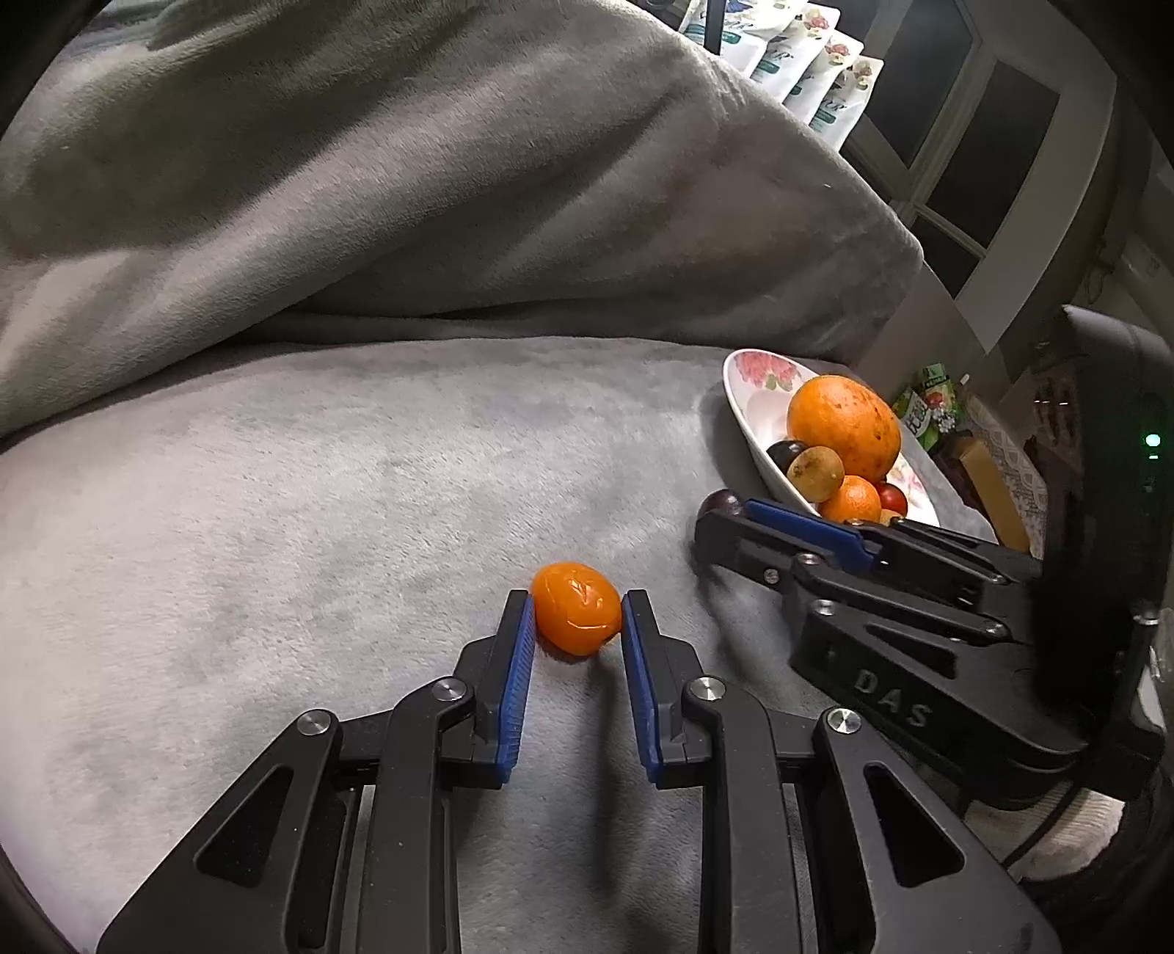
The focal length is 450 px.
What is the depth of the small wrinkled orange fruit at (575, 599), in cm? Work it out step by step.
Real span ≈ 2.8 cm
Endpoints: (569, 562), (586, 657)
Span in pixels = √((586 − 569)² + (657 − 562)²) = 97 px
Depth = focal length × real span ÷ span in pixels = 450 × 2.8 ÷ 97 = 13.0 cm
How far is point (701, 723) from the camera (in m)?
0.07
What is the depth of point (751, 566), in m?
0.14
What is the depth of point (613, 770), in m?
0.11
